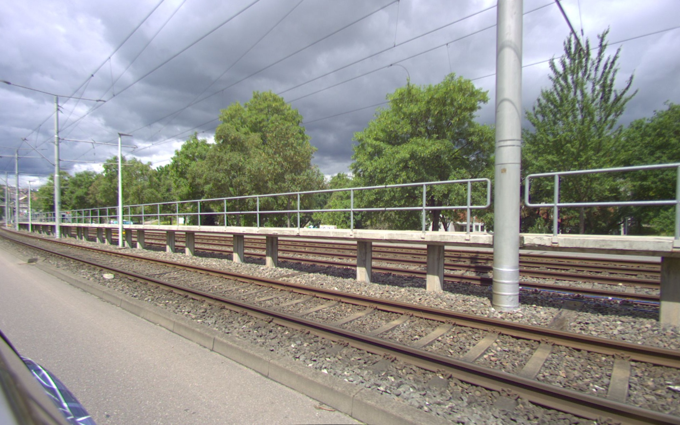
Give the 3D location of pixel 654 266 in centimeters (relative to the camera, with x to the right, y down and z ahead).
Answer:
(805, 135, 889)

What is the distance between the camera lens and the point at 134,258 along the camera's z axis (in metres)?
12.7

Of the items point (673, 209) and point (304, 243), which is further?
point (673, 209)

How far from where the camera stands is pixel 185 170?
3520cm

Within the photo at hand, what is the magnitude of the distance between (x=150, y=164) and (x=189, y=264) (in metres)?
46.2

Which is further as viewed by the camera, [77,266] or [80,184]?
[80,184]

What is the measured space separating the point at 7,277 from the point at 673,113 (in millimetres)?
51008

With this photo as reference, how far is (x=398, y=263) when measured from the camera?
10.2 m

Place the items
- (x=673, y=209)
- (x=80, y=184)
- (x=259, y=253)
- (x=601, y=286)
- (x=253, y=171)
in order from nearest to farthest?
(x=601, y=286) < (x=259, y=253) < (x=253, y=171) < (x=673, y=209) < (x=80, y=184)

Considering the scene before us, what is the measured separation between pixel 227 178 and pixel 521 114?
2795 centimetres

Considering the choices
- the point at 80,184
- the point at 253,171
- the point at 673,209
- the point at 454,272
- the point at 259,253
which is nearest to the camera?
the point at 454,272

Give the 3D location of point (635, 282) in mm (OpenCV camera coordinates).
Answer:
(5736, 1323, 6739)

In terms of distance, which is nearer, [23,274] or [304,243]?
[23,274]

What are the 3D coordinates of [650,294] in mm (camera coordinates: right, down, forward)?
(5575, 1434, 6239)

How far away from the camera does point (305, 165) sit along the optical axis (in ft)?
90.4

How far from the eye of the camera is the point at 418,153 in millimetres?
23937

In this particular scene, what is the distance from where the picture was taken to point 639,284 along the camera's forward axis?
6.69 meters

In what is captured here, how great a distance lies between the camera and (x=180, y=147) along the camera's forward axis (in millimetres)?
36558

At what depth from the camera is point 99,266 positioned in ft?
34.2

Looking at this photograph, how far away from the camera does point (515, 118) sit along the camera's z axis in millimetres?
5172

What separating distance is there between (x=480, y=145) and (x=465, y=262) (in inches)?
694

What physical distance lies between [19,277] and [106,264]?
2.85 metres

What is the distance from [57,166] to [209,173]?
35.8ft
